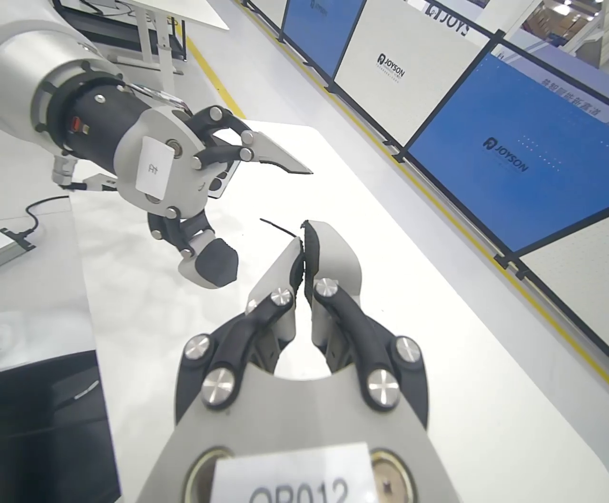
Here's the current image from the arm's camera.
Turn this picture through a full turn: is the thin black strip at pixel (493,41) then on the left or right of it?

Right.

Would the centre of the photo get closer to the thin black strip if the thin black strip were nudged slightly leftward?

Yes.

